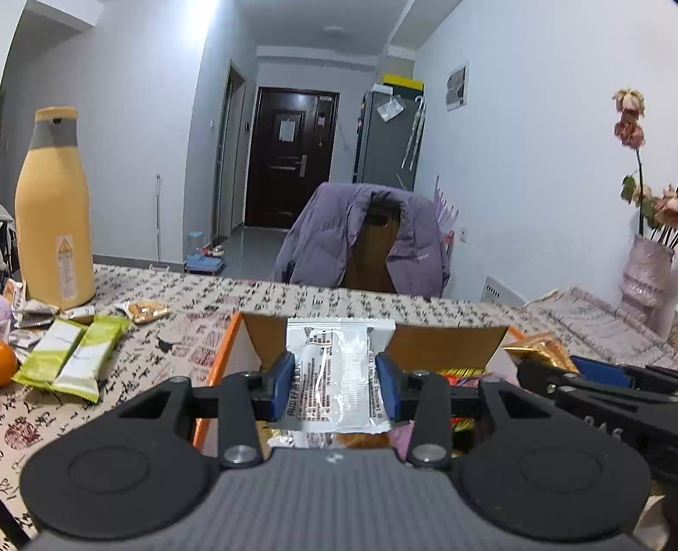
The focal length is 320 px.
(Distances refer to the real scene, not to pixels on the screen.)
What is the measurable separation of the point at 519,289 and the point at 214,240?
10.703ft

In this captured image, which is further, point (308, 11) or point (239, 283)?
point (308, 11)

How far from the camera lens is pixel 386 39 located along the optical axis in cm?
312.1

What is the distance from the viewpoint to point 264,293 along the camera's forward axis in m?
0.553

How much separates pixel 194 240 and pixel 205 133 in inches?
39.91

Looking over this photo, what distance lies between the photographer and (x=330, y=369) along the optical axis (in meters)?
0.138

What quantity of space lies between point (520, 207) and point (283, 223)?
150.14 inches

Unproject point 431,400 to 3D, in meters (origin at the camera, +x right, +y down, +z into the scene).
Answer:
(0.026, 0.035, 0.084)

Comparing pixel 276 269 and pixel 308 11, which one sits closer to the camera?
pixel 276 269

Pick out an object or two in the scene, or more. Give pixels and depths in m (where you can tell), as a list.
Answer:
- white snack packet [339, 373]: 0.137 m
- purple jacket [339, 234]: 1.117 m
- orange fruit [1, 362]
- yellow bottle [53, 212]
- patterned tablecloth [253, 303]: 0.511 m
- small orange-brown packet [144, 309]: 0.400 m

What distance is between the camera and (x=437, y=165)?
93.62 inches

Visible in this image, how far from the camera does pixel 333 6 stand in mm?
2473

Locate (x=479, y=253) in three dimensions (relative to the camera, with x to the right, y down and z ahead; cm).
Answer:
(76.2, -12.0, 164.1)

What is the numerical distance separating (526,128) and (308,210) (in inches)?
42.08

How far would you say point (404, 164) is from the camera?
2.894m

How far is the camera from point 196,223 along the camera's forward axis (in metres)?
2.798

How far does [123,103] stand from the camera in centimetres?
203.5

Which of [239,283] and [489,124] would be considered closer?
[239,283]
